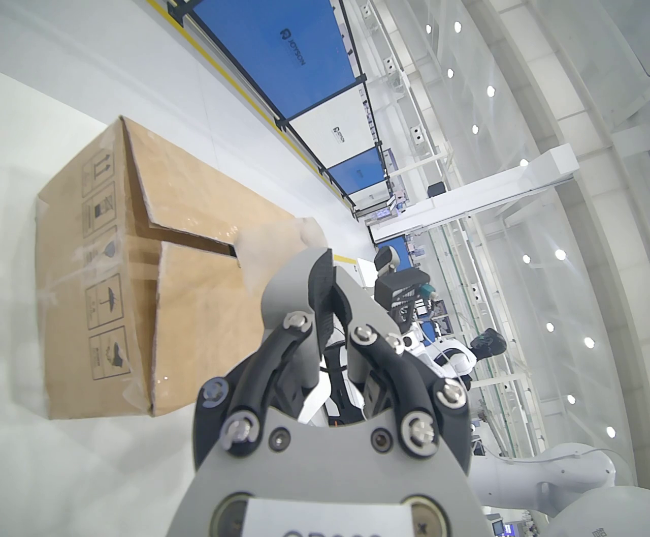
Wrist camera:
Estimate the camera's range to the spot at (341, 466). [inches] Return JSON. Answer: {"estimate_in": 2.1}
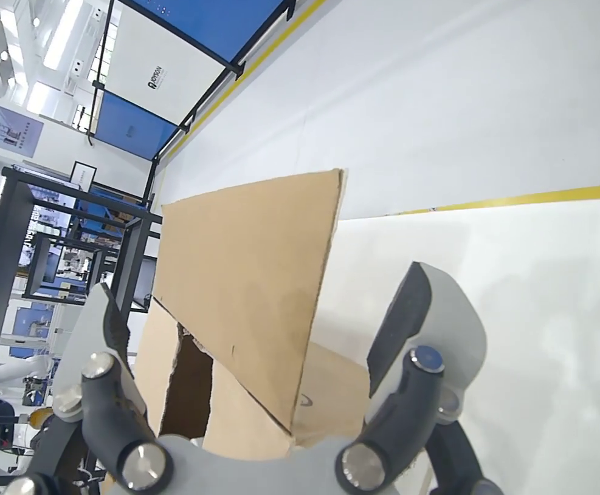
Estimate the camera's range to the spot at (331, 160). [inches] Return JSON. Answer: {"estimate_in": 56.8}
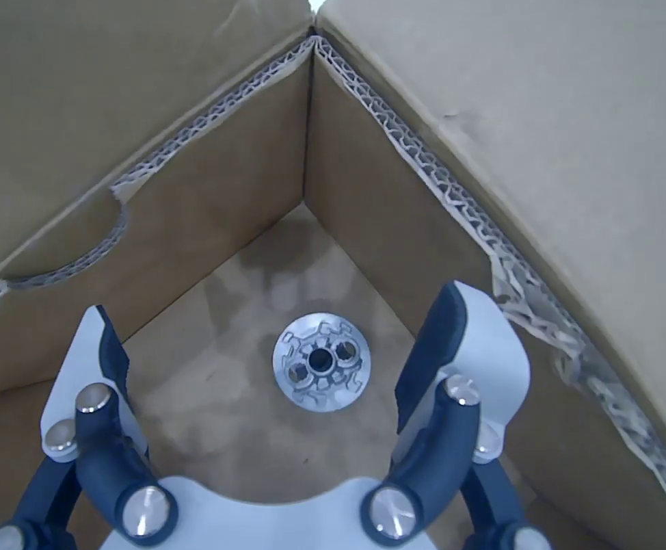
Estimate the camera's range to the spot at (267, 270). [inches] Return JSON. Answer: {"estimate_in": 9.9}
